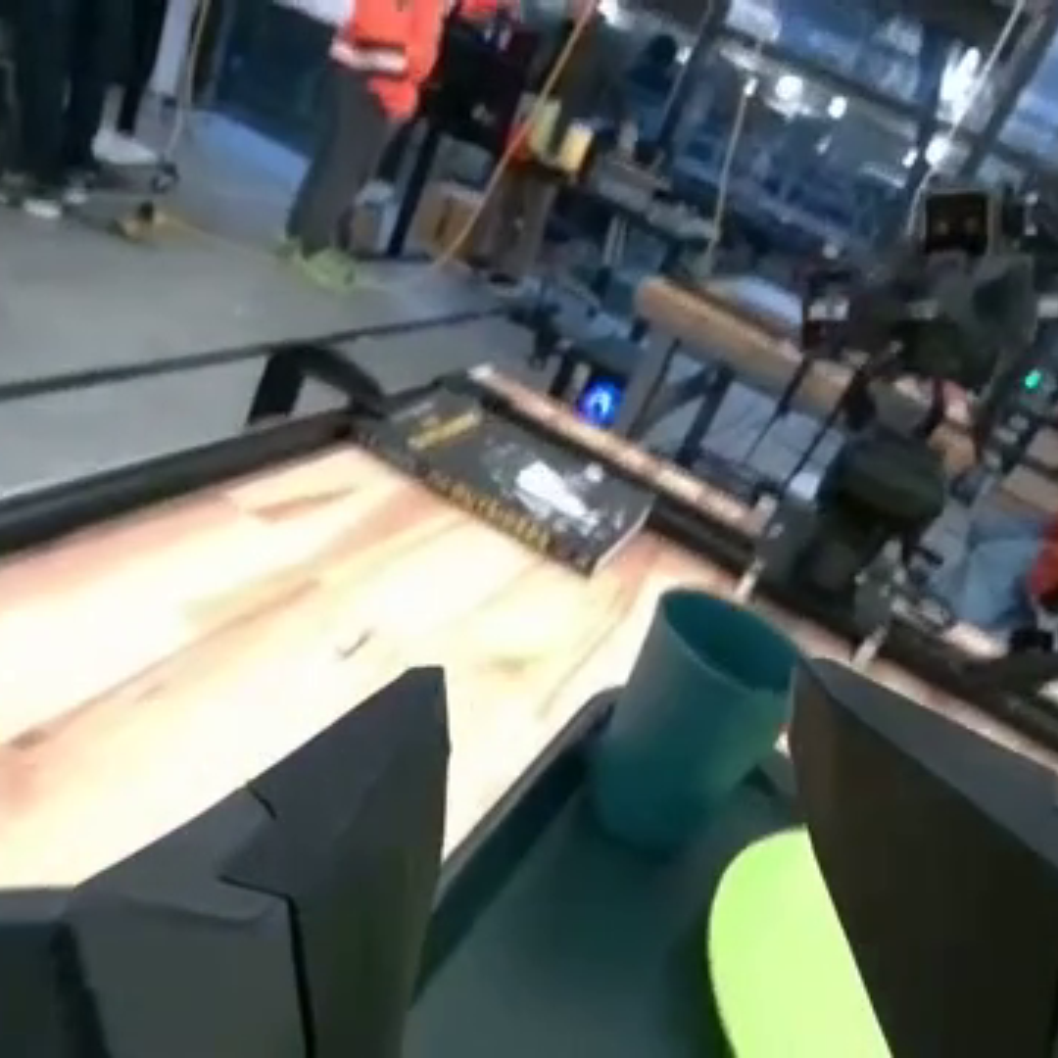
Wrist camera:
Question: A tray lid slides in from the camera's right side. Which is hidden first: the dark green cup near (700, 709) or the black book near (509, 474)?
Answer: the dark green cup

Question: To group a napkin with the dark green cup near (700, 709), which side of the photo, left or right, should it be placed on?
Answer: right

